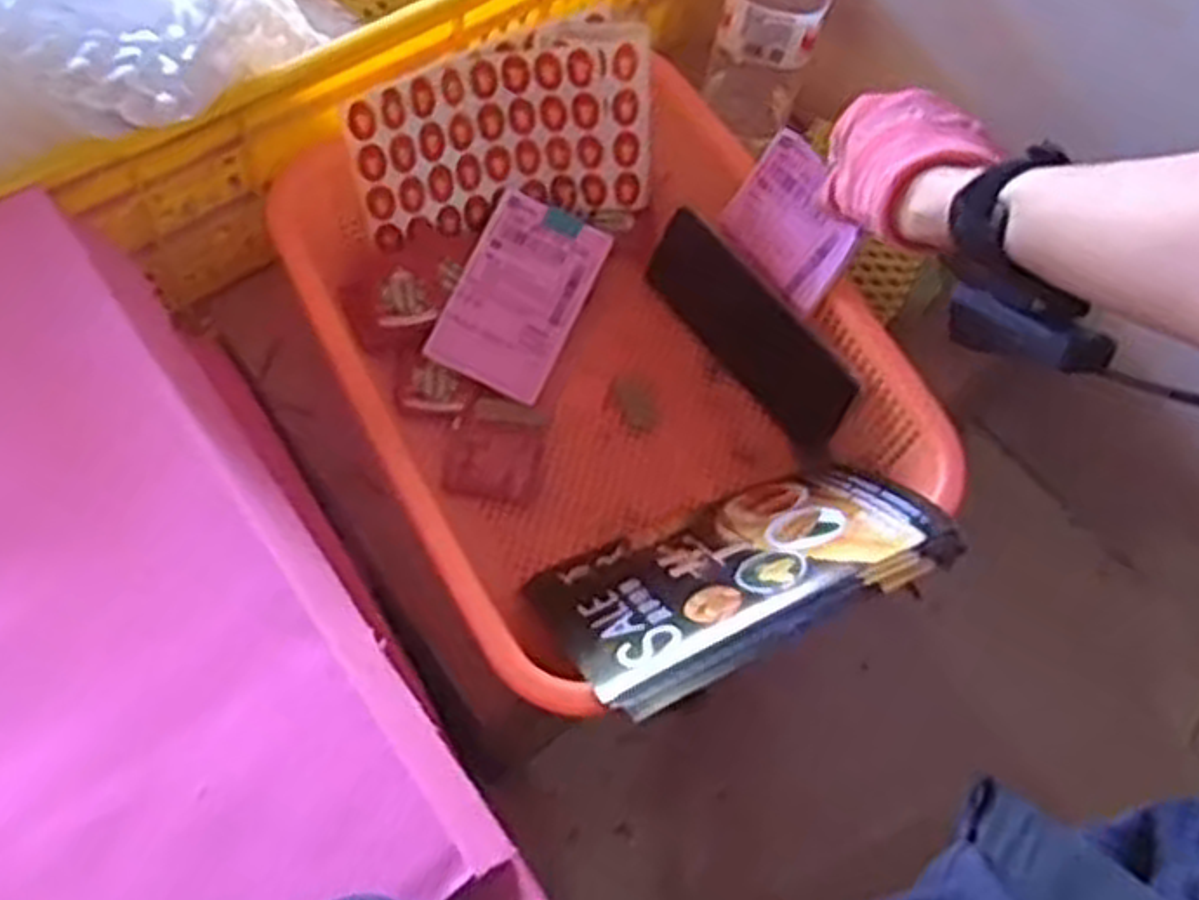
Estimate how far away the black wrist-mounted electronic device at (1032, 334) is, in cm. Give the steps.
Edges: (948, 311), (1112, 362)
Real size: about 7.6 cm
Size in the image = sqrt((1112 - 948)^2 + (362 - 311)^2) = 172 px
Focal length: about 1220 px
Depth = focal length * real size / size in the image = 1220 * 7.6 / 172 = 53.9 cm
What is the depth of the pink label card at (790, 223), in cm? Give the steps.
Edges: (750, 172), (846, 271)
Real size: about 8.0 cm
Size in the image = sqrt((846 - 750)^2 + (271 - 172)^2) = 138 px
Depth = focal length * real size / size in the image = 1220 * 8.0 / 138 = 70.7 cm
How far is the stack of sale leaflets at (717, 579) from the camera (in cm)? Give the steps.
Edges: (571, 665), (911, 491)
Real size: about 20.3 cm
Size in the image = sqrt((911 - 571)^2 + (665 - 491)^2) = 382 px
Depth = focal length * real size / size in the image = 1220 * 20.3 / 382 = 64.8 cm
